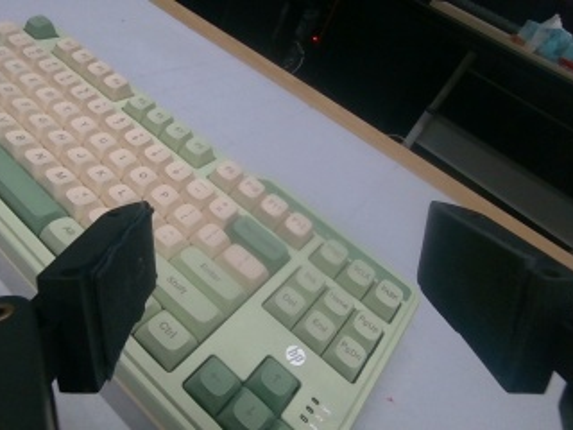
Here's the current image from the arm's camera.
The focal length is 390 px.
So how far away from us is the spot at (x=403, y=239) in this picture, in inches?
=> Looks like 13.4 inches.
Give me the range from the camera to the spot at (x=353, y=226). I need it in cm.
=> 32.4 centimetres.
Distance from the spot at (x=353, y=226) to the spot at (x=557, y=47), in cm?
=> Just about 106.9 centimetres.
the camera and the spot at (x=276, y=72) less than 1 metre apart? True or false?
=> true
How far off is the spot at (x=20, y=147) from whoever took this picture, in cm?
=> Around 20.6 centimetres.
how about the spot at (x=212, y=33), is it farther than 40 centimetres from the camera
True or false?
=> true
